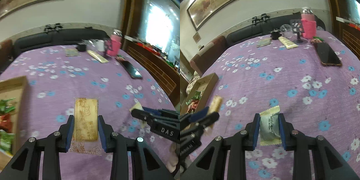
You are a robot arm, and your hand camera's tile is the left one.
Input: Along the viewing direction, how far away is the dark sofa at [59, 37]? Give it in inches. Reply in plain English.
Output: It's roughly 45.1 inches from the lens.
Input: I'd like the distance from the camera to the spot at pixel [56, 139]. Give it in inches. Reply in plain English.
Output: It's roughly 2.6 inches from the lens.
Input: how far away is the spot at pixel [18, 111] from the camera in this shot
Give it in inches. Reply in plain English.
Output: That's 5.7 inches.
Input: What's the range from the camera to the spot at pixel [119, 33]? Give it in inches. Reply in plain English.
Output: 16.8 inches, roughly.
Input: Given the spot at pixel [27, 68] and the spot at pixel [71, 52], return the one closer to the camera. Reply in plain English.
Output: the spot at pixel [27, 68]
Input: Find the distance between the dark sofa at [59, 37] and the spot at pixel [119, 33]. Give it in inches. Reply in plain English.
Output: It's about 44.0 inches.
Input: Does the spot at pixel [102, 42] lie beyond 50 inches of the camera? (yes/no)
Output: no
